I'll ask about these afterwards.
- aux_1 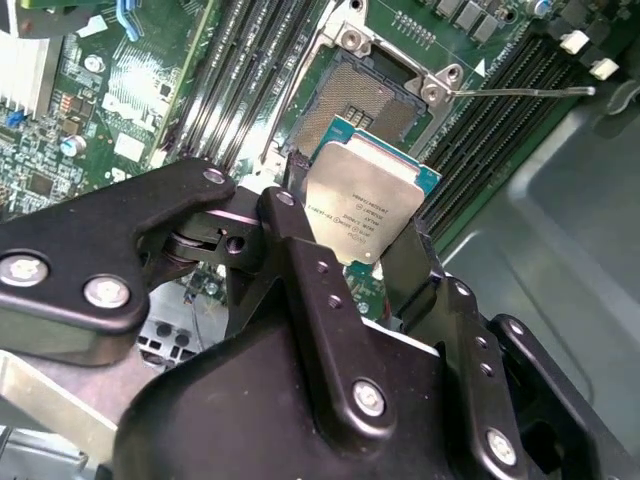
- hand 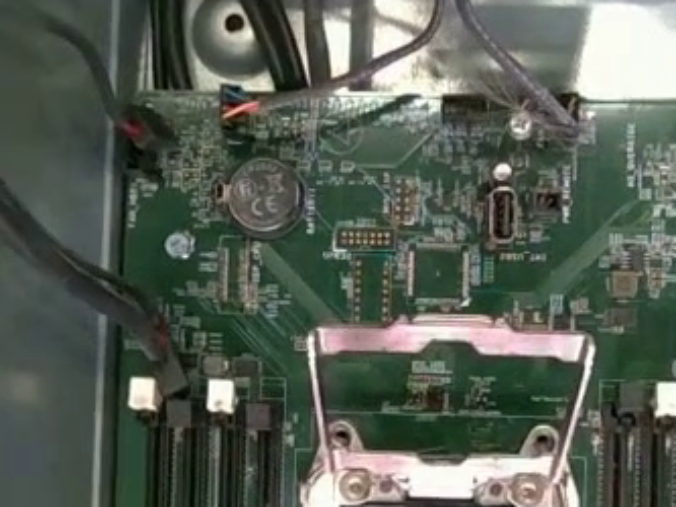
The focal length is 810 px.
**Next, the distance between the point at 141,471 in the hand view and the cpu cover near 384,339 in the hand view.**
9.4 cm

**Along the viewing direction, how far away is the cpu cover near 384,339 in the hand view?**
17.0 cm

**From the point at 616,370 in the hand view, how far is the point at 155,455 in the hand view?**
12.8 cm

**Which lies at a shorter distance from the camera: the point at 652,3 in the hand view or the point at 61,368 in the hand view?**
The point at 61,368 in the hand view

